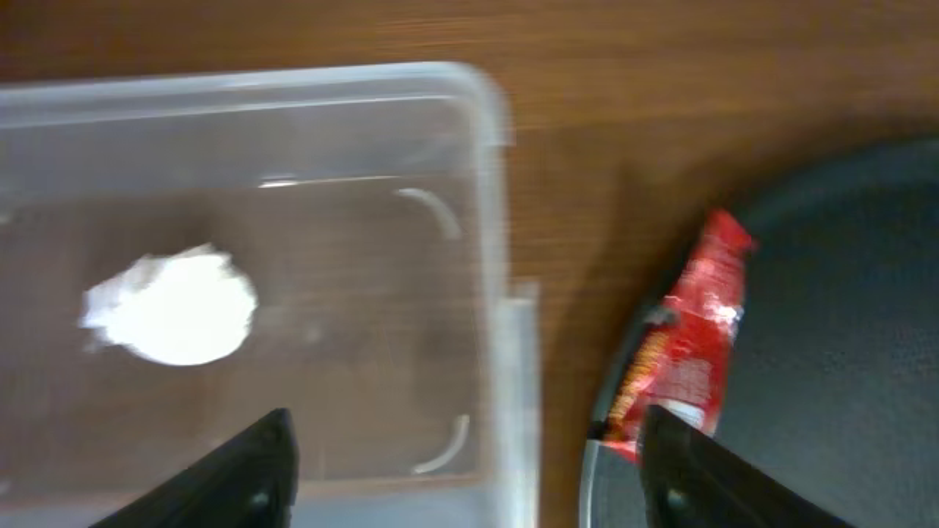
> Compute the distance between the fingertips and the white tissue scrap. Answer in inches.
7.2 inches
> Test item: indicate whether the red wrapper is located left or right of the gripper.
Right
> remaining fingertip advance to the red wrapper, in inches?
4.1 inches
